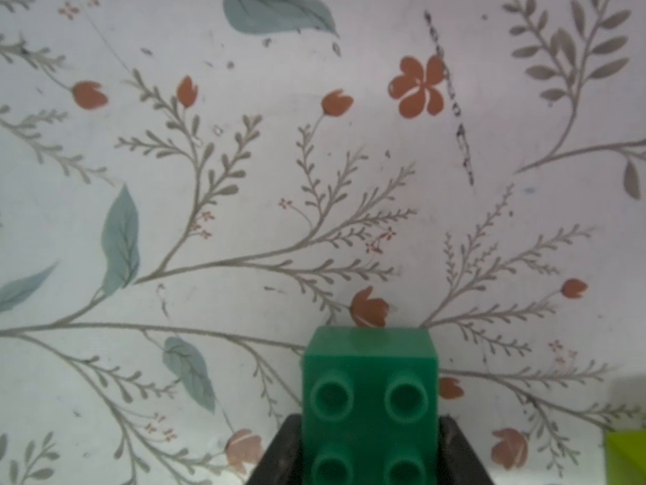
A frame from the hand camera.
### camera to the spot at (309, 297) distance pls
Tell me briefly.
The distance between the lens and the spot at (309, 297) is 104 mm.

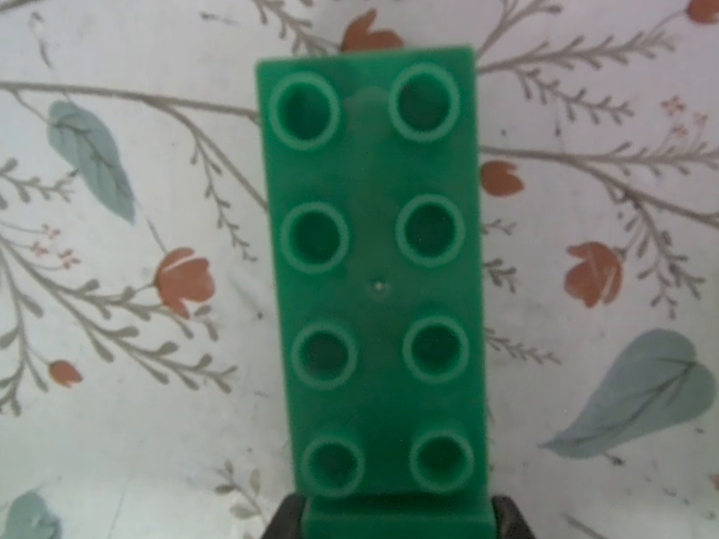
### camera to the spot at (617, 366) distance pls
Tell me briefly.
The distance between the lens and the spot at (617, 366) is 91 mm.

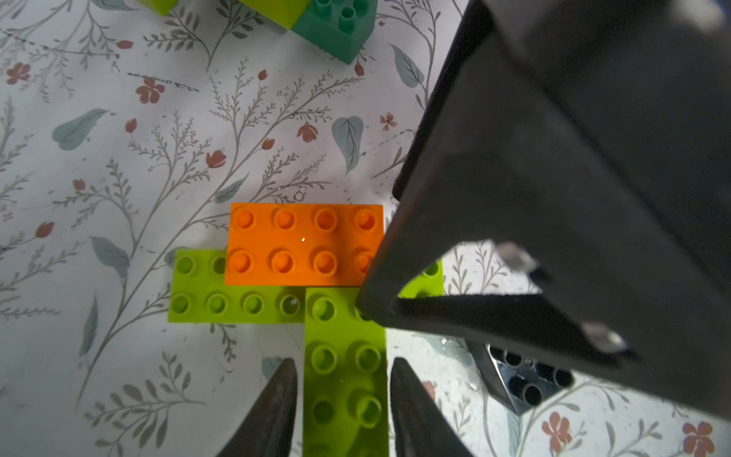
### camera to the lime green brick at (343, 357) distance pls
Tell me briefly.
The distance between the lens and the lime green brick at (343, 357) is 90 mm.

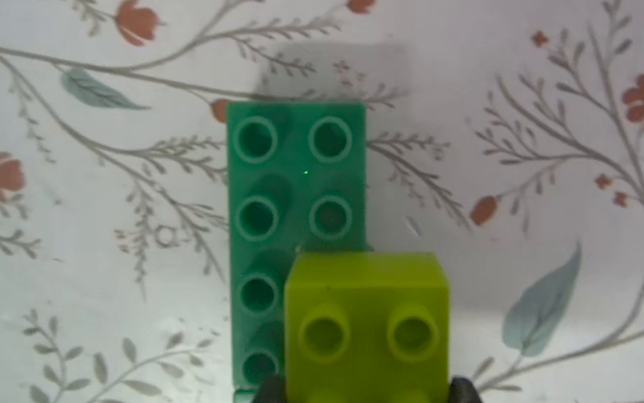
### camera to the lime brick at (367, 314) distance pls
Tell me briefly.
The distance between the lens and the lime brick at (367, 314) is 83 mm.

